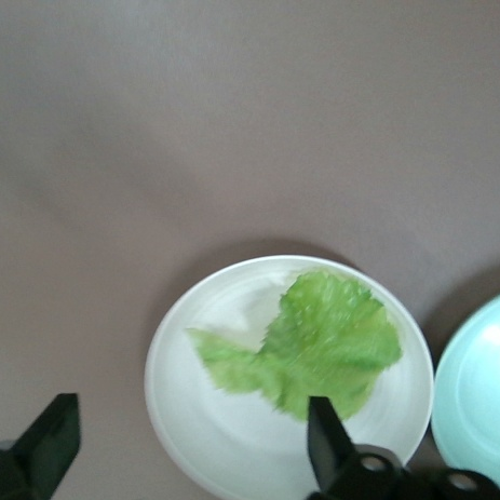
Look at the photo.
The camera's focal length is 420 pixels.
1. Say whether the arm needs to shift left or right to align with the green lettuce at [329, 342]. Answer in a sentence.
Relative to the end effector, the green lettuce at [329, 342] falls on the right.
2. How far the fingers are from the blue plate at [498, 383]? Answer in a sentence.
Measured from the fingertips, the blue plate at [498, 383] is 10.7in away.
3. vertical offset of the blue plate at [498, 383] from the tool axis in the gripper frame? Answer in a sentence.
The TCP, moving up or down in the end effector's frame to center on the blue plate at [498, 383], needs to go 1.7in down.
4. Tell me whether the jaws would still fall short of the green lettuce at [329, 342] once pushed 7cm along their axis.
Yes.
